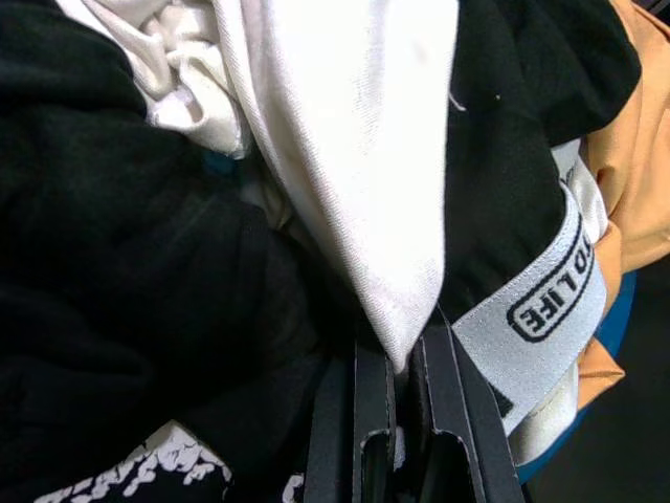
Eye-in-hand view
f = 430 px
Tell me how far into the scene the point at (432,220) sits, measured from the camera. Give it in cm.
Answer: about 8.7 cm
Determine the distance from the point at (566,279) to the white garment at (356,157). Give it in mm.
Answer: about 65 mm
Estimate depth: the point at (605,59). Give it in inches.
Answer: about 4.8 in
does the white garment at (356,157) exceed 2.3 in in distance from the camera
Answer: yes
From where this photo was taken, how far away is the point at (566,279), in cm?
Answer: about 10.6 cm
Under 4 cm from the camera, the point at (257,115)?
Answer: no
